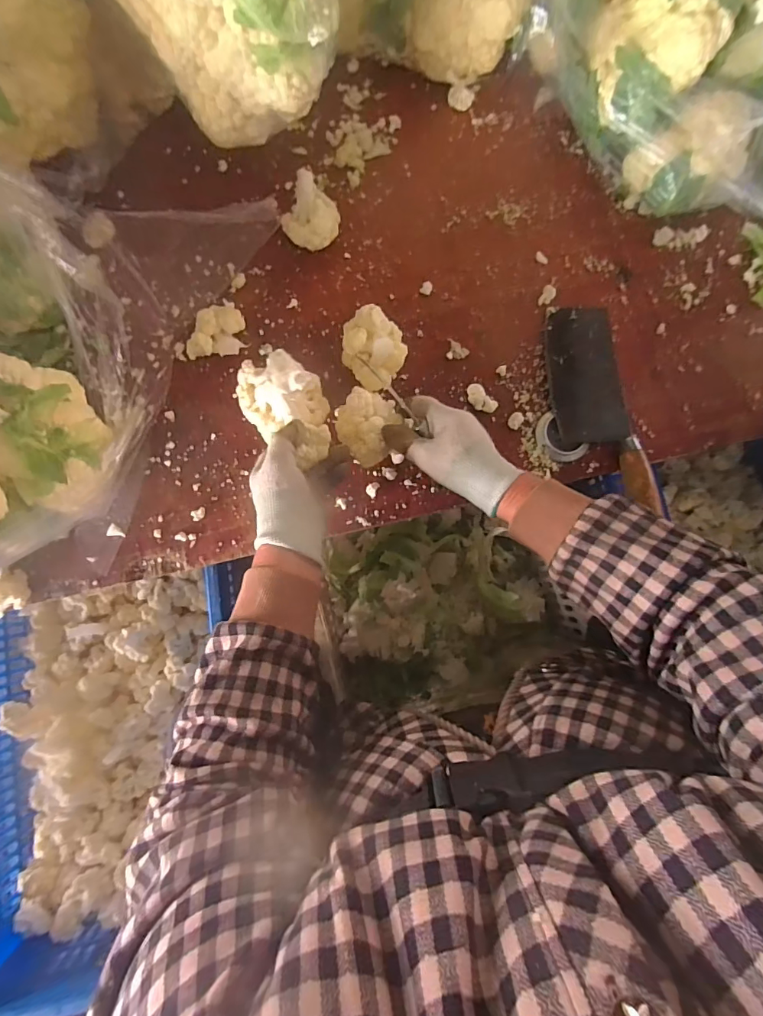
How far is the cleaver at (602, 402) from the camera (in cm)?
52.1
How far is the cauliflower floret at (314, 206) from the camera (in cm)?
52.3
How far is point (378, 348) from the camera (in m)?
0.461
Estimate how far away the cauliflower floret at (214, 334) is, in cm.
50.8
